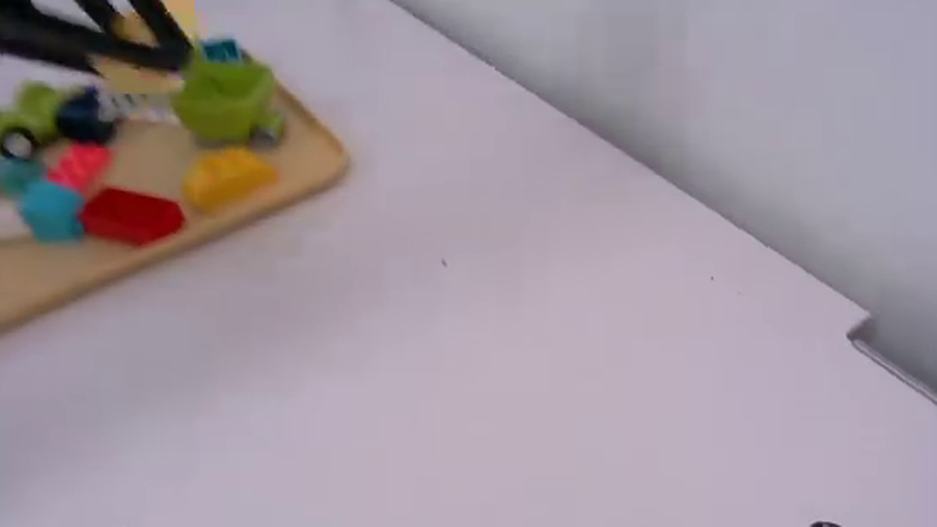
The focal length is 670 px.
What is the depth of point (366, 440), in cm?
35.9
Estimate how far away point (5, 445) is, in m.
0.366
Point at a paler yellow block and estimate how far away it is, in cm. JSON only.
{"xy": [222, 176], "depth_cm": 48.6}
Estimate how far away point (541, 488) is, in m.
0.336
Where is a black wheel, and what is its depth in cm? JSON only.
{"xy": [17, 142], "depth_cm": 53.0}
